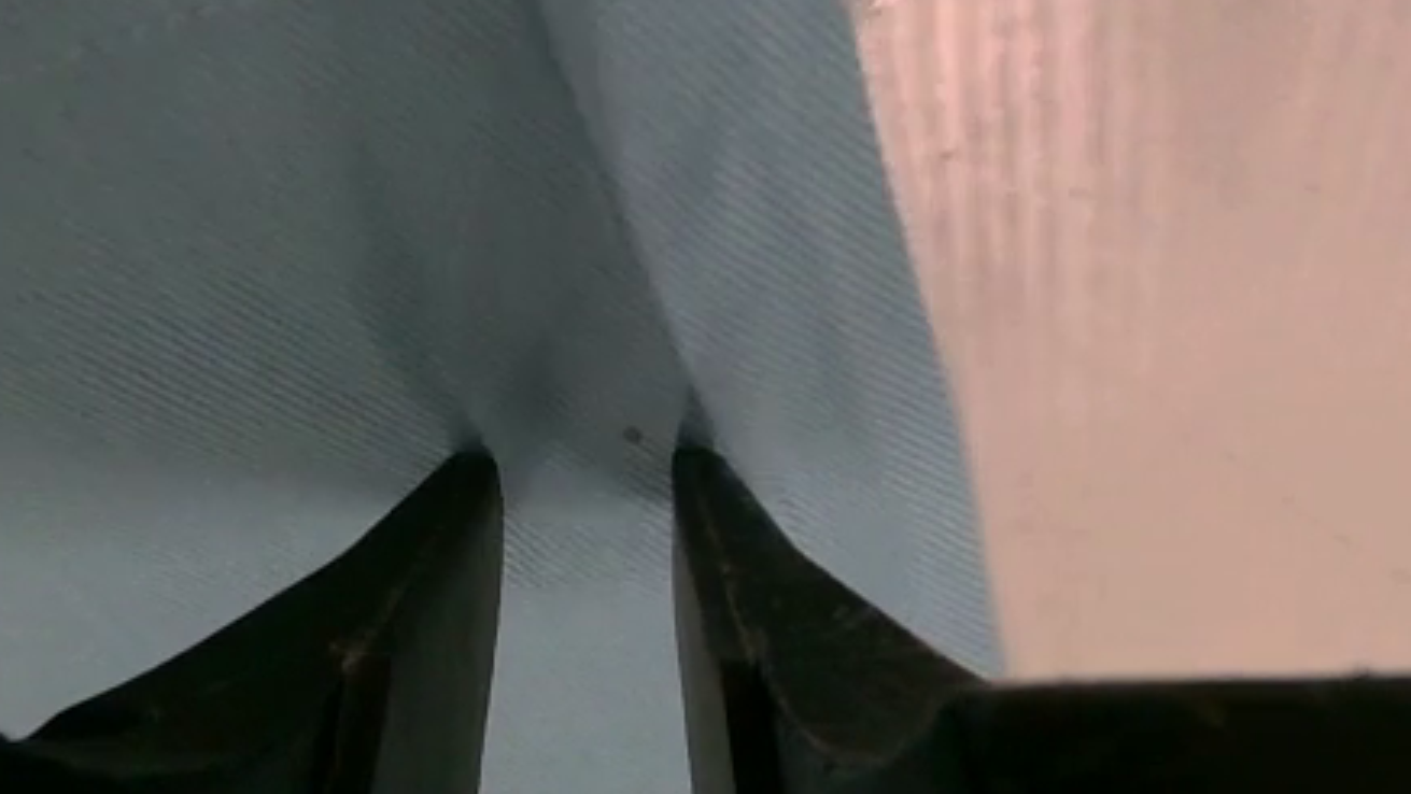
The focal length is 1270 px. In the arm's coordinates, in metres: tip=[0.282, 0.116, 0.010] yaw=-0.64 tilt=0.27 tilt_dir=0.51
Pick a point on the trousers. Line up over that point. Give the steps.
Trousers: pixel (75, 185)
Spot straight below the gripper: (582, 472)
Offset right in the picture ≈ -0.047 m
Offset up in the picture ≈ 0.042 m
Picture right, in the arm's axes = (cos(yaw), sin(yaw)) = (cos(-0.64), sin(-0.64)) = (0.802, -0.597)
Picture up, in the arm's axes = (-sin(yaw), cos(yaw)) = (0.597, 0.802)
Move = offset right × picture right + offset up × picture up = -0.047 × (0.802, -0.597) + 0.042 × (0.597, 0.802) = (-0.013, 0.062) m
Goal = tip + move = (0.282, 0.116) + (-0.013, 0.062) = (0.269, 0.178) m
Distance to move = √((-0.013)² + 0.062²) = 0.063 m
Lined up already (within 0.02 m)? 0.063 ≥ 0.02, so no
